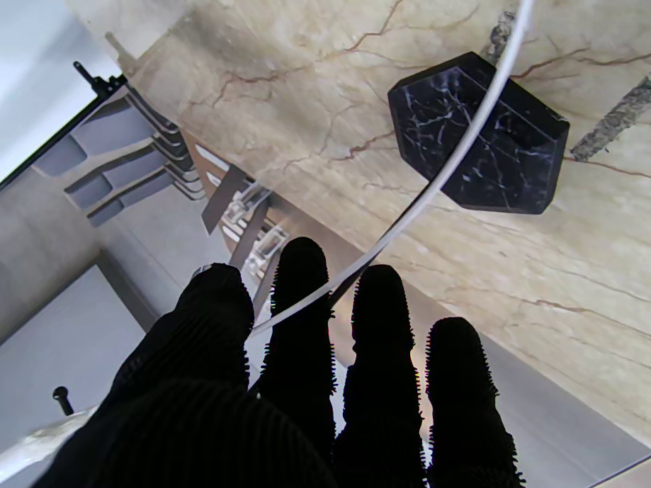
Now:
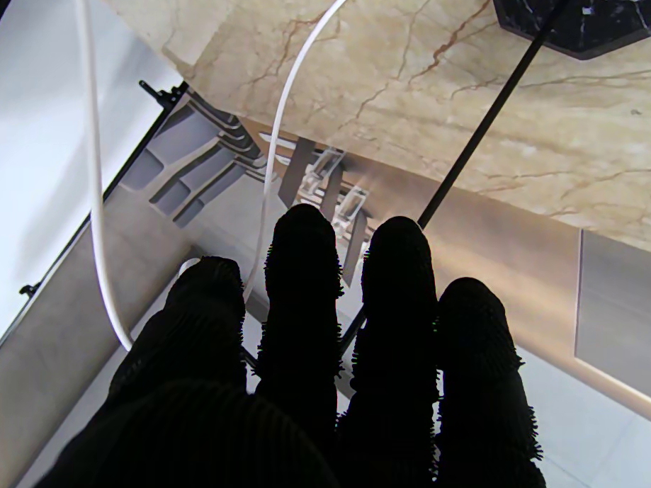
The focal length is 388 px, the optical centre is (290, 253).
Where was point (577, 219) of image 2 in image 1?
[457, 310]
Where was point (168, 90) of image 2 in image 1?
[105, 78]
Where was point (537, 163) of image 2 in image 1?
[428, 260]
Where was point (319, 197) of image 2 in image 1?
[241, 229]
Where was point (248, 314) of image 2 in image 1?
hidden
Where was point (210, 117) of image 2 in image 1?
[147, 116]
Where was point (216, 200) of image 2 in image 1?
[137, 205]
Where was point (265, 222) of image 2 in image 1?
[183, 242]
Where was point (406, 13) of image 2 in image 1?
[328, 110]
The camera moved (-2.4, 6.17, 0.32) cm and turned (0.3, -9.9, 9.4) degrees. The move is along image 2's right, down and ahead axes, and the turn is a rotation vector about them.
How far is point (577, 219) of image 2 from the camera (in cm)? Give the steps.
Same point in image 1: (457, 310)
Lens distortion: small
Corrected for the turn = (457, 310) rotated by (-0.3, 9.9, -9.4) degrees = (552, 281)
Parallax in y = 281 − 219 = 62 px
Pixels from centre = 281 − 253 = 28 px
Depth = (focal length × move down − pixels from centre × move ahead) / parallax = (388 × 6.17 − 28 × 0.32) / 62 = (2393.96 − 8.96) / 62 = 2385 / 62 = 38.5 cm
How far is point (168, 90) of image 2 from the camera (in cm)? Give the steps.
Same point in image 1: (105, 78)
Lens distortion: small
Corrected for the turn = (105, 78) rotated by (-0.3, 9.9, -9.4) degrees = (158, 117)
Parallax in y = 117 − 90 = 27 px
Pixels from centre = 117 − 253 = -136 px
Depth = (focal length × move down − pixels from centre × move ahead) / parallax = (388 × 6.17 − (-136) × 0.32) / 27 = (2393.96 − (-43.52)) / 27 = 2437.48 / 27 = 90.3 cm
